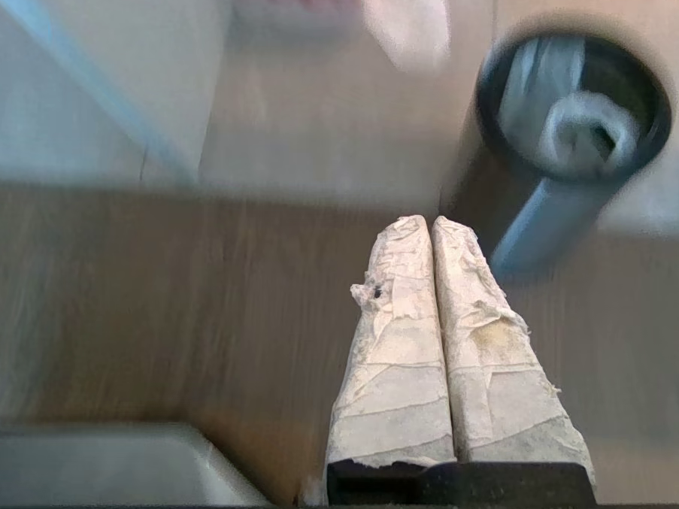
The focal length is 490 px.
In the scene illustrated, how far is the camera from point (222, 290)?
0.836 meters

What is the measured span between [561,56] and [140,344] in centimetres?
74.9

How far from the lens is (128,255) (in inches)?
34.33

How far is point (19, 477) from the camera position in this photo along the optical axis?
0.528 m

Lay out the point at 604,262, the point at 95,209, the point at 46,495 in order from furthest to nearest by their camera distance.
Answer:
the point at 95,209
the point at 604,262
the point at 46,495

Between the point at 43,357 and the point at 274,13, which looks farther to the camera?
the point at 274,13

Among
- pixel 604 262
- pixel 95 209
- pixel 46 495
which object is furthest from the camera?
pixel 95 209

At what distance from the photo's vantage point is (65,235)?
895mm

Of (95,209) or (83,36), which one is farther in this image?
(95,209)

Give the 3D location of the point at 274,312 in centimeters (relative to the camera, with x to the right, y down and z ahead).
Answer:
(-10.6, 9.6, 81.5)

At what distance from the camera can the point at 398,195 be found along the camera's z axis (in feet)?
2.789

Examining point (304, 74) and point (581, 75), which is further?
point (304, 74)

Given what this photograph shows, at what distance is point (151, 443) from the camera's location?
1.714ft

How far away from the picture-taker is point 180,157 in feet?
2.704

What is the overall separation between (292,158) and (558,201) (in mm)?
518

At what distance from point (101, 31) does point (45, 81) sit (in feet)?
1.614

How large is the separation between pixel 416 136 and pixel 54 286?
67.8cm

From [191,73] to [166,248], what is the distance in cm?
29.8

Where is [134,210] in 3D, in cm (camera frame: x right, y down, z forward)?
(-35.8, -7.8, 89.6)

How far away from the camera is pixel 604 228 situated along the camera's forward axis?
0.791 m

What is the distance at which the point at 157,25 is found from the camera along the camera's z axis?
0.730 m

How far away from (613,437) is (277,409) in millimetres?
525

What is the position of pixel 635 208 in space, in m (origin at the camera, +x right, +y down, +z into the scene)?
(0.516, -0.080, 0.798)
